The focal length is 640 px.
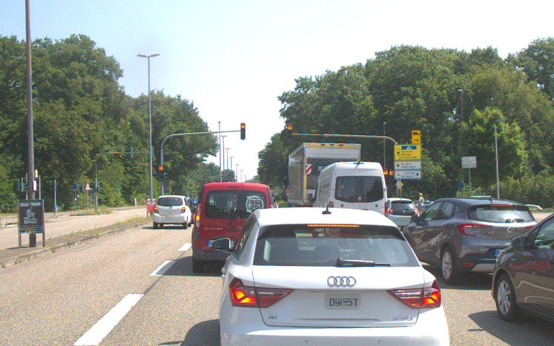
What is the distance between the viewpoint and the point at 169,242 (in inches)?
846

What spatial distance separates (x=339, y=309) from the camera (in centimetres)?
441

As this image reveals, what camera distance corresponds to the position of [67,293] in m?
9.90

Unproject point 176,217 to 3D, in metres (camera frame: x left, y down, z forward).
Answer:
(4.67, 1.98, 29.92)

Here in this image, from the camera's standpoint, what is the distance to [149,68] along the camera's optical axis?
42.4m

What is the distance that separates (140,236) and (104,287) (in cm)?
1389

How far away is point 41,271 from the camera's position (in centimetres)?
1292

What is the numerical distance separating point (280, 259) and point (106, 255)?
12765mm

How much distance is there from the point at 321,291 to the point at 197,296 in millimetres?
5700

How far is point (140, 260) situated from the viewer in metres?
15.5

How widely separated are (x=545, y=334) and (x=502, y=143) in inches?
1685

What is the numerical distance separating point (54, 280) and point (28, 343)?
5.07 meters

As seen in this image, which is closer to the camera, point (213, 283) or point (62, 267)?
point (213, 283)

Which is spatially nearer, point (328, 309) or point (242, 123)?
point (328, 309)

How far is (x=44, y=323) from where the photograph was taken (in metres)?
7.65

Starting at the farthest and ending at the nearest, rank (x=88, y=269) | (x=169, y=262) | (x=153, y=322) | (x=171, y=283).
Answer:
(x=169, y=262)
(x=88, y=269)
(x=171, y=283)
(x=153, y=322)

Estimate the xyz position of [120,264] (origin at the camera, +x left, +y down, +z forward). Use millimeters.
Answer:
(3488, 1950, 14254)

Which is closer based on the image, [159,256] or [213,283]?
[213,283]

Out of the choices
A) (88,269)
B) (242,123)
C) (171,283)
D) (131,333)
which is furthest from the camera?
(242,123)

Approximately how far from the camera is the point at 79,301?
9244mm

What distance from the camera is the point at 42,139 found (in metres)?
78.2

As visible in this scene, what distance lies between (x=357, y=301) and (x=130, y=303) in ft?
17.5

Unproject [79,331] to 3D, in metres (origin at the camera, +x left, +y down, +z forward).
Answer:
(2.24, 1.71, 7.20)
